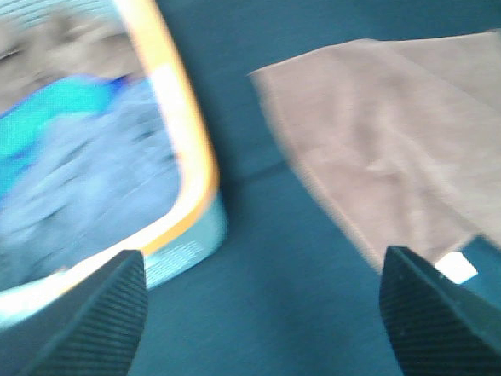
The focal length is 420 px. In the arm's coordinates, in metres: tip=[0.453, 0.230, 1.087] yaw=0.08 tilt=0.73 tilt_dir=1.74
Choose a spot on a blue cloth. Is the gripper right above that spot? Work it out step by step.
Blue cloth: at (102, 179)
Spot straight below the gripper: (281, 316)
Offset right in the image ≈ -0.181 m
Offset up in the image ≈ 0.129 m
Image right, in the arm's axes = (cos(yaw), sin(yaw)) = (cos(0.08), sin(0.08)) = (0.997, 0.080)
Image up, in the arm's axes = (-sin(yaw), cos(yaw)) = (-0.080, 0.997)
Move = offset right * image right + offset up * image up = -0.181 * (0.997, 0.080) + 0.129 * (-0.080, 0.997) = (-0.191, 0.114) m
Goal = tip + move = (0.453, 0.230) + (-0.191, 0.114) = (0.262, 0.344) m
Distance to move = sqrt((-0.191)^2 + 0.114^2) = 0.222 m
Lined up (within 0.02 m)? 0.222 >= 0.02, so no
